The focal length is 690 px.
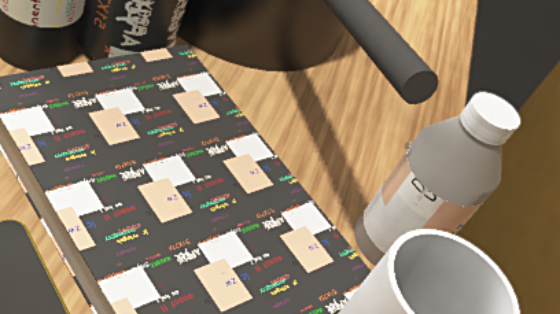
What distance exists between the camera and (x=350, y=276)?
16.61 inches

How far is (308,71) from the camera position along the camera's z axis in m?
0.600

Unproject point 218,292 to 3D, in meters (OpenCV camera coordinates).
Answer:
(-0.034, 0.075, 0.379)

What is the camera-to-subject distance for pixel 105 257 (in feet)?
1.206

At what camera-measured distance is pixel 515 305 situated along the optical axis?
13.17 inches

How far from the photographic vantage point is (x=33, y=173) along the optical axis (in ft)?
1.276

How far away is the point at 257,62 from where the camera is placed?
571 mm

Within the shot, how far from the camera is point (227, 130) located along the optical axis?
0.472m

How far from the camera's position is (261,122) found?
0.532 meters
